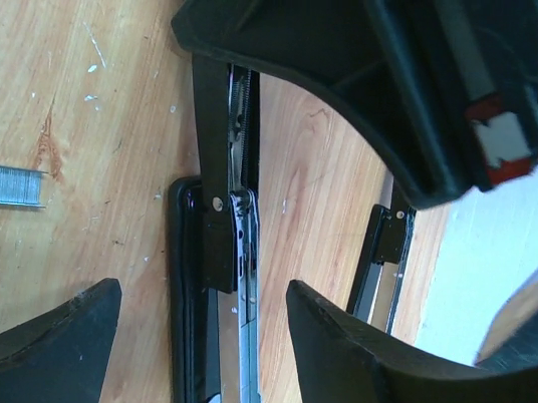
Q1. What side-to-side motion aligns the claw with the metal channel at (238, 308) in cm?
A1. Right 1.5 centimetres

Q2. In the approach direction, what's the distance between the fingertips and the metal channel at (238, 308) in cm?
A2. 1.0 centimetres

